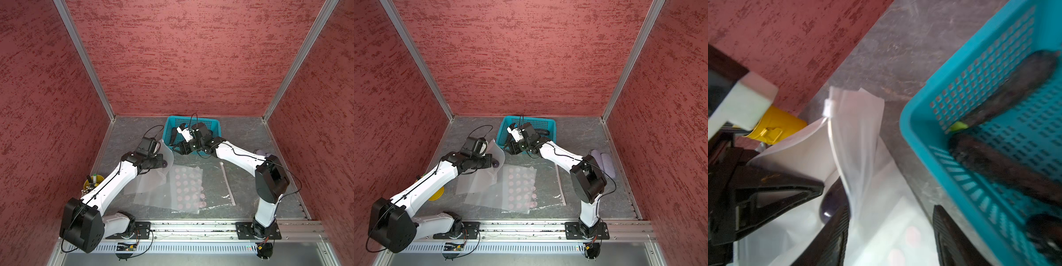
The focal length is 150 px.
How far does the camera sit from the teal basket at [917, 138] (centimeters)? 16.8 cm
What's the planar correction from the current tool axis to the teal basket at [917, 138] (centimeters)? right: 3.0 cm, then up: 0.5 cm
